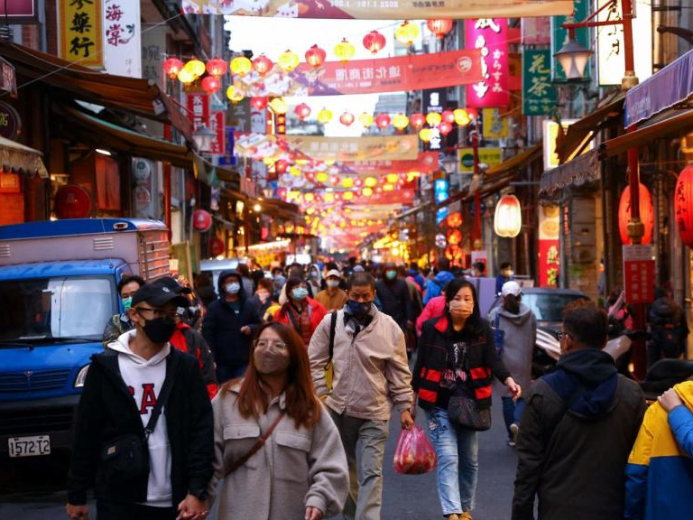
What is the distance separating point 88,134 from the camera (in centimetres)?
2144

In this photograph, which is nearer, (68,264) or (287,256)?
(68,264)

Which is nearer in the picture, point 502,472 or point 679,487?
point 679,487

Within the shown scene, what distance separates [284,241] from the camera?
71095mm

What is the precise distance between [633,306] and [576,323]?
11279 millimetres

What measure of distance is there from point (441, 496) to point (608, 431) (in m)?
3.35

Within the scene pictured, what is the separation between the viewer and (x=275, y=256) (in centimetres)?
6497

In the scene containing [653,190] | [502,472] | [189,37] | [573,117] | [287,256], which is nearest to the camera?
[502,472]

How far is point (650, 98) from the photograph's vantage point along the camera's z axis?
10.9 m

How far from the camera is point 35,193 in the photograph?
1979 centimetres

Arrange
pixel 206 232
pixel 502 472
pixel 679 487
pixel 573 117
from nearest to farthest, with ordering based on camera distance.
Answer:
pixel 679 487 → pixel 502 472 → pixel 573 117 → pixel 206 232

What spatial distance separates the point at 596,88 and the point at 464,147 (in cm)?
1939

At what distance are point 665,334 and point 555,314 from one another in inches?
120

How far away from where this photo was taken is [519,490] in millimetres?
5481

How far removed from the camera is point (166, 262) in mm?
15773

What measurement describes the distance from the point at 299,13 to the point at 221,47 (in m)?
45.0

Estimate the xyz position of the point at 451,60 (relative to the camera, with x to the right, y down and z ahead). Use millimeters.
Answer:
(2323, -4418, 24691)

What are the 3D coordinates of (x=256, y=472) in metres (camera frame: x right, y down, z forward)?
(-0.42, 1.00, 5.27)

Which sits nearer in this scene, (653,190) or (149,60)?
(653,190)

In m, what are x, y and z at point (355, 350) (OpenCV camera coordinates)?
(0.07, 0.68, 8.46)

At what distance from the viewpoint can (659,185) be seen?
2186 cm

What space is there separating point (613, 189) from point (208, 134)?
445 inches

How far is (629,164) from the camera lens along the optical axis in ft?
54.8
